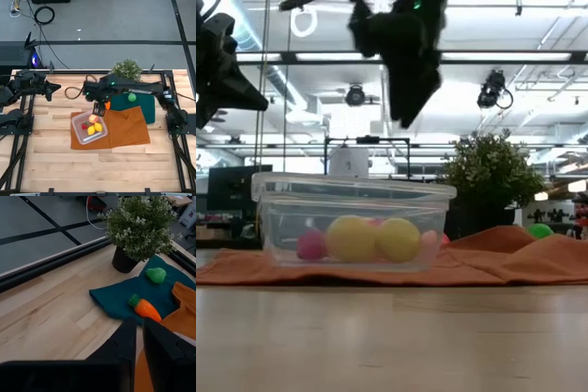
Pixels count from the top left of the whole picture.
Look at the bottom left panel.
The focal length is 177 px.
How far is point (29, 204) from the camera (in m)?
2.204
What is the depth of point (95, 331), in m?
0.354
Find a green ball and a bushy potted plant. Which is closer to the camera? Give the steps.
Green ball: pixel (155, 275), depth ≈ 52.4 cm
Bushy potted plant: pixel (139, 226), depth ≈ 39.0 cm
Comparison: 39.0 < 52.4
Closer to the camera: bushy potted plant
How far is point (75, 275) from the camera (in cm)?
43.2
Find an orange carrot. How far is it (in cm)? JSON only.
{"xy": [145, 309], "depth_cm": 40.7}
